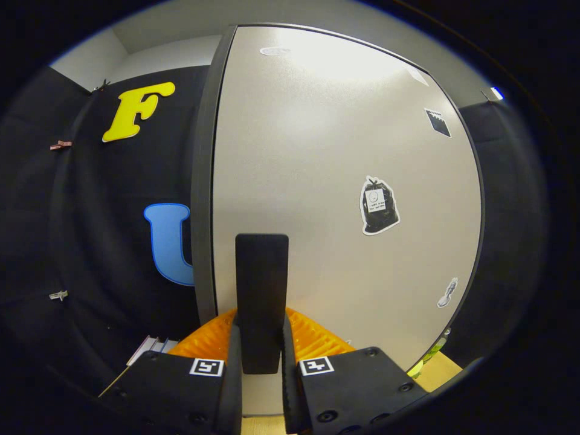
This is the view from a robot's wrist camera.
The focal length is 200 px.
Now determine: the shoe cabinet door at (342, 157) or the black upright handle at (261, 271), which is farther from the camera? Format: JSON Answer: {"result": "shoe cabinet door"}
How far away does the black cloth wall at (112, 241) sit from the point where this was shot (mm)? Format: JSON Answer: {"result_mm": 449}
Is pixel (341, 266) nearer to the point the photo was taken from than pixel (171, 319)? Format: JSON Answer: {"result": true}
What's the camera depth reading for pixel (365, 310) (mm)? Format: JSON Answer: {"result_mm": 171}
